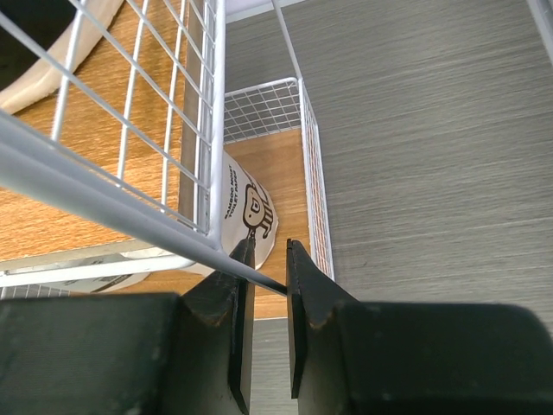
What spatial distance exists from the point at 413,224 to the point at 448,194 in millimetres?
41

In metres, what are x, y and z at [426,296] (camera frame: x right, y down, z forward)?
(0.125, 0.076, 0.283)

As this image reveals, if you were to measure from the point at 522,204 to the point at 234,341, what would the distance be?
1.009 feet

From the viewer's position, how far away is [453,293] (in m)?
0.278

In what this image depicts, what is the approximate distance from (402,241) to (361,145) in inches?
4.16

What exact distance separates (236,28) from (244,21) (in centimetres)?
1.6

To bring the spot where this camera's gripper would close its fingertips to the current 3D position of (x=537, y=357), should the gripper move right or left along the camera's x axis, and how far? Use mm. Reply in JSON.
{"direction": "right", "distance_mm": 26}

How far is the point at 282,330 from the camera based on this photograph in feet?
1.010

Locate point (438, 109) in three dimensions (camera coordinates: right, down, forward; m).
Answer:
(0.159, -0.097, 0.333)

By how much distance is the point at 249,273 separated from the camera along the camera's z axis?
0.099 metres

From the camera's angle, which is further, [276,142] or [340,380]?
[276,142]

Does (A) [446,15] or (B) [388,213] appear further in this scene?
(A) [446,15]

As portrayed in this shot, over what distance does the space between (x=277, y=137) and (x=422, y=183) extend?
153 millimetres

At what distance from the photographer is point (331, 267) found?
0.986 ft

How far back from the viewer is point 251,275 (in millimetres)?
100

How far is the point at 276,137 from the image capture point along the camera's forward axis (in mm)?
363

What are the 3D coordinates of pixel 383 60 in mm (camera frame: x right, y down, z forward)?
(116, -160, 369)

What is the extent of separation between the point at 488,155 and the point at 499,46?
122 millimetres

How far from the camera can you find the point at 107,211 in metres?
0.052

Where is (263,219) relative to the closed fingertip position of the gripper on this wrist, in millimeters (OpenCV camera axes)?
(-9, -8, 131)

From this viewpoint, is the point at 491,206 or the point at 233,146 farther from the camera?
the point at 233,146

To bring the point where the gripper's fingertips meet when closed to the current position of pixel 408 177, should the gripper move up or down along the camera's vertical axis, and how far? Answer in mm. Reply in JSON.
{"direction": "up", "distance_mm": 46}

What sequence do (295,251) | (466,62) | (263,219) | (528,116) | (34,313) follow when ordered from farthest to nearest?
(466,62), (528,116), (263,219), (295,251), (34,313)

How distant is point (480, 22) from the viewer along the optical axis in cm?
35.0

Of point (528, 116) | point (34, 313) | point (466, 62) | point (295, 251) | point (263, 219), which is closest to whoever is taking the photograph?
point (34, 313)

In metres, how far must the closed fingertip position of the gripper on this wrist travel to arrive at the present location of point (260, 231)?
0.131

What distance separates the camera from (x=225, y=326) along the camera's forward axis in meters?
0.058
